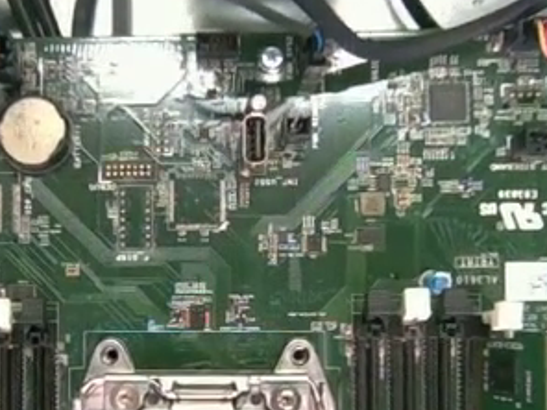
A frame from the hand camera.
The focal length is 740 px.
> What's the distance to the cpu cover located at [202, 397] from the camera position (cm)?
20.4
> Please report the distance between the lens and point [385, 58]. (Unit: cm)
22.0
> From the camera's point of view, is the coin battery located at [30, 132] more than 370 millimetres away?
No
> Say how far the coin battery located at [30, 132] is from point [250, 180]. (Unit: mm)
66
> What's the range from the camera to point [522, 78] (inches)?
9.2
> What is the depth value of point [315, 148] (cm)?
22.5
